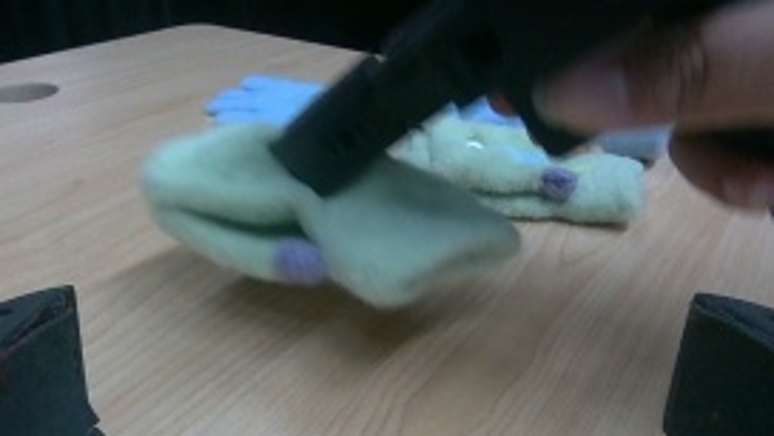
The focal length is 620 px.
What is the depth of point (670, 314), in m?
0.23
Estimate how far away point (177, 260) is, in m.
0.25
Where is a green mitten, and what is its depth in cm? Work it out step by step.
Position in the image: (399, 235)
Endpoints: (147, 171), (496, 263)
Span in the image = √((496 - 147)² + (263 - 171)²) = 361 px
Real span ≈ 11.5 cm
Depth = focal length × real span / span in the image = 620 × 11.5 / 361 = 19.8 cm
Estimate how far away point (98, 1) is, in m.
1.66
